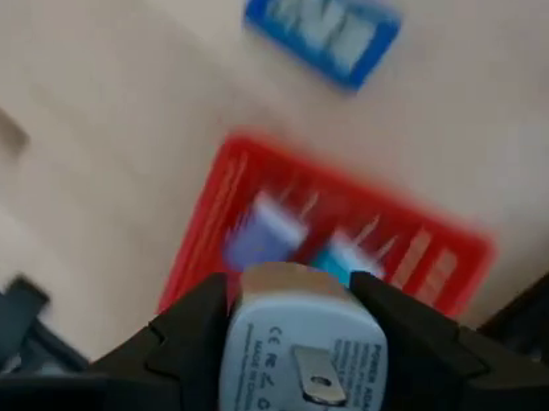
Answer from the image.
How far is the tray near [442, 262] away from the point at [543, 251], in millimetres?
50 mm.
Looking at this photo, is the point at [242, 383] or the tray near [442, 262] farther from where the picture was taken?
The tray near [442, 262].
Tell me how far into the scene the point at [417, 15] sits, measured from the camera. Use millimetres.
203 mm.
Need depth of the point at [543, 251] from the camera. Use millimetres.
229 mm.
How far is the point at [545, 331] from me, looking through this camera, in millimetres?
213 mm.
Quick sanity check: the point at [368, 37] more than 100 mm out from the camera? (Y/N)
Y.
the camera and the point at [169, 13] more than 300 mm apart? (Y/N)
N.
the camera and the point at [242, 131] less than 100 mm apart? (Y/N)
N.
